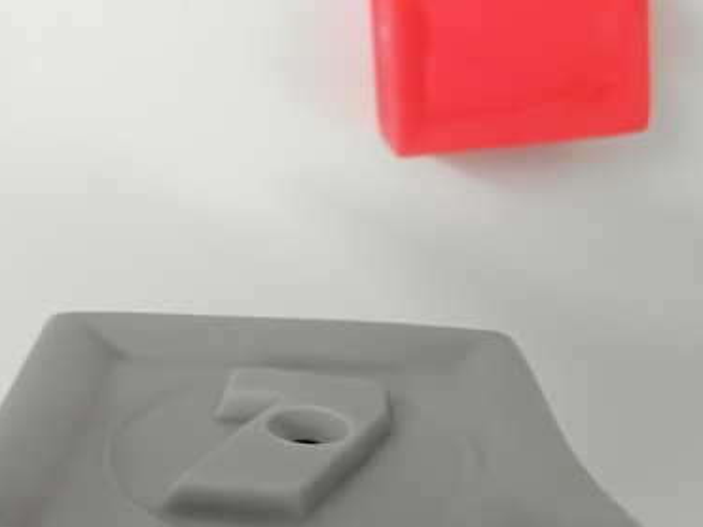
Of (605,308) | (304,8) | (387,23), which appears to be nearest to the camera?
(387,23)

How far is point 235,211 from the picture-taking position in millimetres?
263

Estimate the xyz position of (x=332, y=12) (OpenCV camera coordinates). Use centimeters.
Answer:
(-0.5, -6.5, 25.3)

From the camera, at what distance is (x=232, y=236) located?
0.27 meters

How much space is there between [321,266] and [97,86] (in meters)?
0.08

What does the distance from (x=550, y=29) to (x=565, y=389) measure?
0.11m

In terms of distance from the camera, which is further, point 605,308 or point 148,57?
point 605,308

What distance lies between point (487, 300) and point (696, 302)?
2.29 inches

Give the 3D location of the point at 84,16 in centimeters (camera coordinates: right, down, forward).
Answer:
(-6.9, -6.4, 24.9)

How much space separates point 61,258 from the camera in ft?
0.87

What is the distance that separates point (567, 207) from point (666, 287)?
3.7 centimetres

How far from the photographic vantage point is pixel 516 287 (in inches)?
10.72

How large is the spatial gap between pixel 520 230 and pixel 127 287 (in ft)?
0.36

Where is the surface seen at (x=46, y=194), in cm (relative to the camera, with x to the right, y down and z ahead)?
(-8.3, -1.9, 25.9)

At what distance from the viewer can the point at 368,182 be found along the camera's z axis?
26.3 cm

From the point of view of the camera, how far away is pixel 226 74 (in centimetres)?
25.5

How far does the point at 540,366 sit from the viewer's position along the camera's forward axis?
27.8cm

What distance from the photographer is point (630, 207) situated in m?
0.27

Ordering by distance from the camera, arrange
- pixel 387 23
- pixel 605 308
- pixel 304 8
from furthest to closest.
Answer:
pixel 605 308, pixel 304 8, pixel 387 23

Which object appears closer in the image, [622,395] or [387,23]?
[387,23]

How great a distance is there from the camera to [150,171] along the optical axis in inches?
10.22

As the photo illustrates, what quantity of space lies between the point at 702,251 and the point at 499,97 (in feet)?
0.31

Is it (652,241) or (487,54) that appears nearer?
(487,54)
